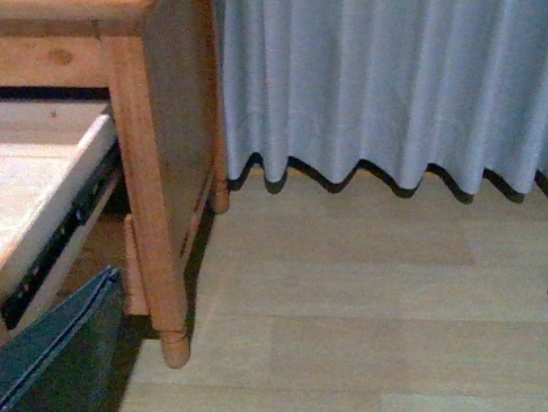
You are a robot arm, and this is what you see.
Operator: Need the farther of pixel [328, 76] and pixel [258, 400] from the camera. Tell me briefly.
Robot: Pixel [328, 76] is deeper.
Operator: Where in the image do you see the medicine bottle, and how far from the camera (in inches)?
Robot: I don't see any medicine bottle in this image.
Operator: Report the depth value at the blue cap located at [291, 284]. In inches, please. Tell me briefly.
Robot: No blue cap in view, so I can't say.
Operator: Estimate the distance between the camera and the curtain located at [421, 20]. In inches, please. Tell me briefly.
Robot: The curtain located at [421, 20] sits about 33.4 in away.
